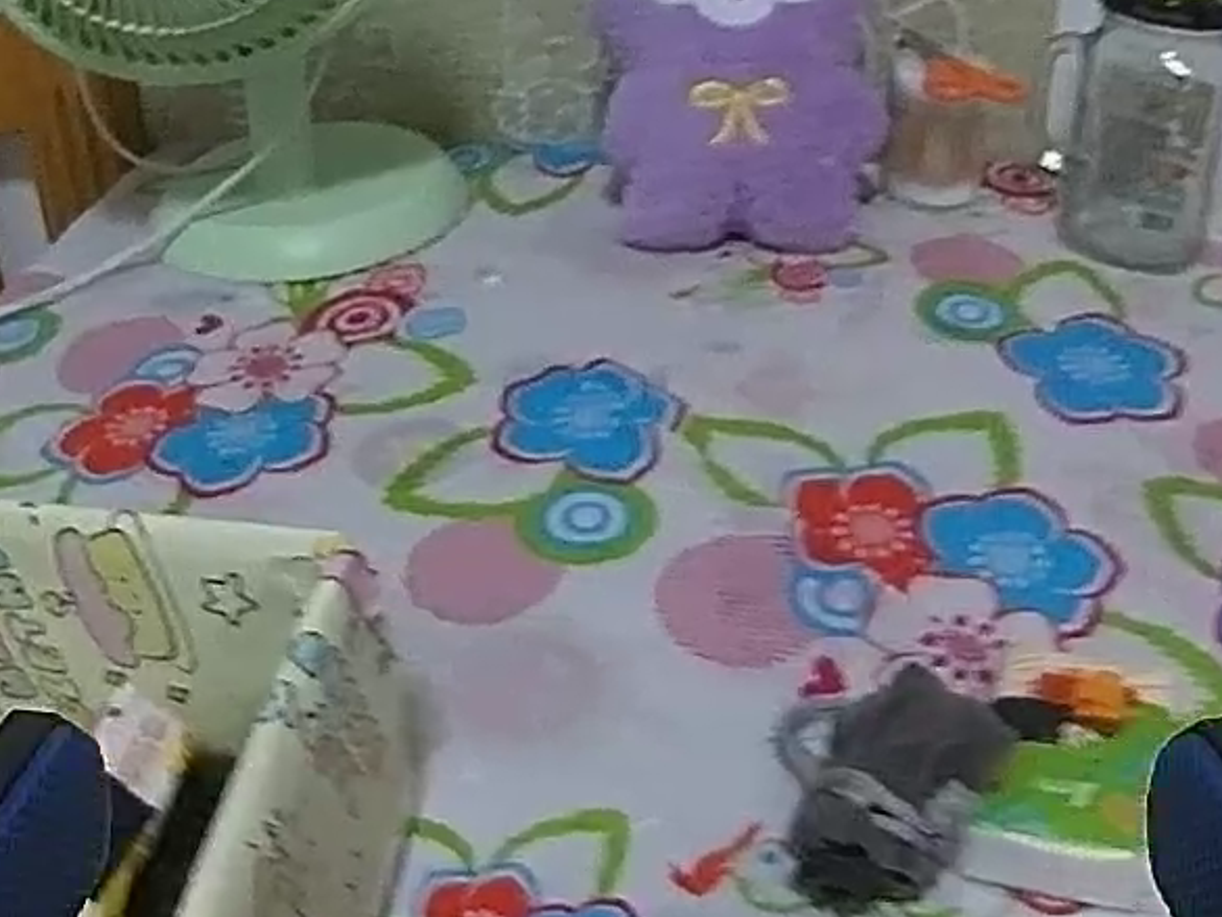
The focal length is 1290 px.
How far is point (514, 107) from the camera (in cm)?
75.3
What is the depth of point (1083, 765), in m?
0.311
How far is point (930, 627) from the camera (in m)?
0.398
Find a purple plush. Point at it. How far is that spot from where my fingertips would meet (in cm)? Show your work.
Where the fingertips would meet: pixel (635, 719), depth ~ 12.9 cm
Purple plush: pixel (744, 115), depth ~ 60.0 cm
Forward = object depth - fingertip depth = 60.0 - 12.9 = 47.1 cm
Right of the fingertips ~ 5.6 cm
Down from the fingertips ~ -15.4 cm
Distance = sqrt(forward**2 + right**2 + down**2) = sqrt(47.1**2 + 5.6**2 + (-15.4)**2) = 49.9 cm
